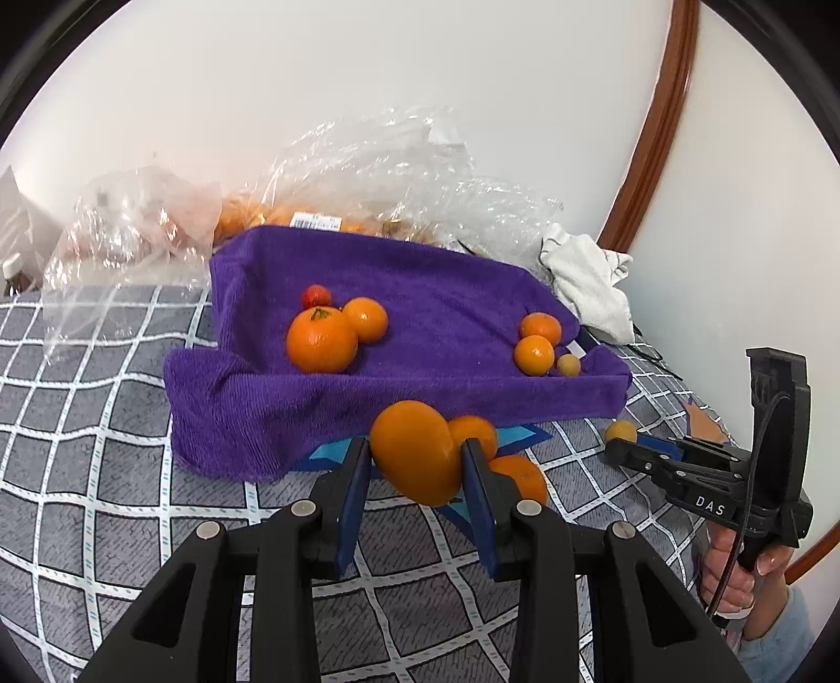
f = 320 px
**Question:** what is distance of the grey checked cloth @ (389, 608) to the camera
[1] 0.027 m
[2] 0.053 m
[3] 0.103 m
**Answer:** [3] 0.103 m

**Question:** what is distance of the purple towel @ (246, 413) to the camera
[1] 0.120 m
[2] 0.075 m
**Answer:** [1] 0.120 m

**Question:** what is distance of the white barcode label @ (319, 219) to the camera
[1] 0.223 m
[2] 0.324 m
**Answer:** [2] 0.324 m

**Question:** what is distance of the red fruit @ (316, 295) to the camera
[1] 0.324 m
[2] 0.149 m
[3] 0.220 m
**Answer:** [3] 0.220 m

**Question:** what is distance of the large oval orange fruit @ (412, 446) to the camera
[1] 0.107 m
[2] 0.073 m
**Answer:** [1] 0.107 m

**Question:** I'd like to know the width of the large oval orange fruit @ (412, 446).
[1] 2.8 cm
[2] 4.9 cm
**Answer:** [1] 2.8 cm

